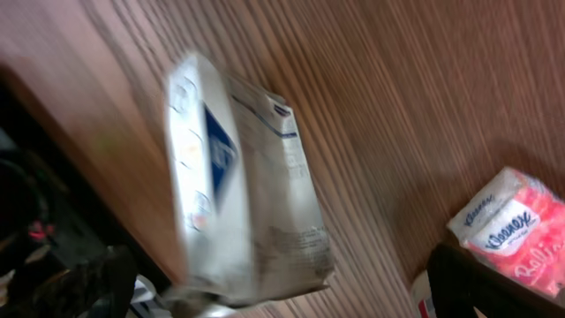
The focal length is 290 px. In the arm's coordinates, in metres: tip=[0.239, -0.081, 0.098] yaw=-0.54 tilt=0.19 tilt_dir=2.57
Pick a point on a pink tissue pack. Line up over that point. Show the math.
Pink tissue pack: at (512, 231)
Spot straight below the gripper: (314, 137)
Gap right in the picture ≈ 0.122 m
Gap up in the picture ≈ -0.038 m
Picture right, in the arm's axes = (cos(yaw), sin(yaw)) = (cos(-0.54), sin(-0.54)) = (0.858, -0.514)
Picture up, in the arm's axes = (-sin(yaw), cos(yaw)) = (0.514, 0.858)
Move = gap right × picture right + gap up × picture up = 0.122 × (0.858, -0.514) + (-0.038) × (0.514, 0.858) = (0.085, -0.095) m
New position = tip + move = (0.239, -0.081) + (0.085, -0.095) = (0.324, -0.176) m
Length of the move = √(0.085² + (-0.095)²) = 0.127 m
Lined up before moving (within 0.02 m)? 0.127 ≥ 0.02, so no
